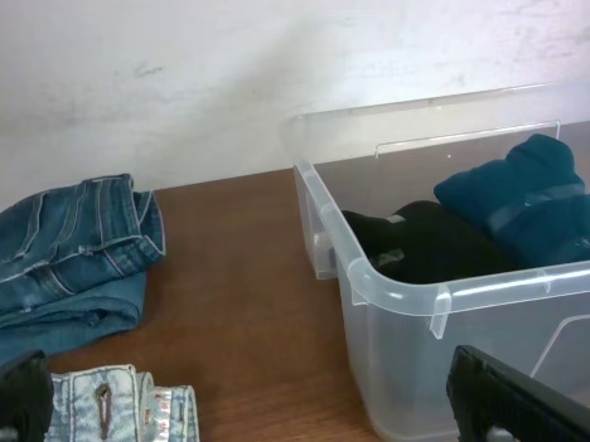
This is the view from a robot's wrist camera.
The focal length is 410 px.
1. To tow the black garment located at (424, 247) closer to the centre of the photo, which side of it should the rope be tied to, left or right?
Left.
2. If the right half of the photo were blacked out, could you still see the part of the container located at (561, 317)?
No.
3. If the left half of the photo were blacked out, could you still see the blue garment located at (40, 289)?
No.
